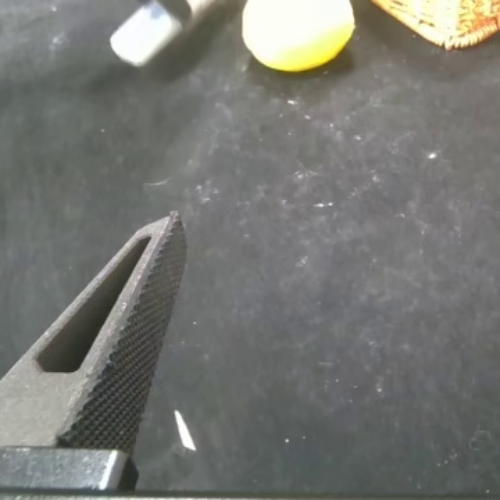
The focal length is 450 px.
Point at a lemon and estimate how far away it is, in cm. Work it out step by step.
Location: (297, 29)
Opposite edges: (243, 36), (350, 36)
Size in the image = 350 - 243 = 107 px
Physical size ≈ 8.0 cm
Distance from the camera = focal length · physical size / size in the image = 450 · 8.0 / 107 = 33.6 cm
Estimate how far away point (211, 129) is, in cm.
33.9
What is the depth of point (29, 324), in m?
0.281
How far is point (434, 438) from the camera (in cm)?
20.3
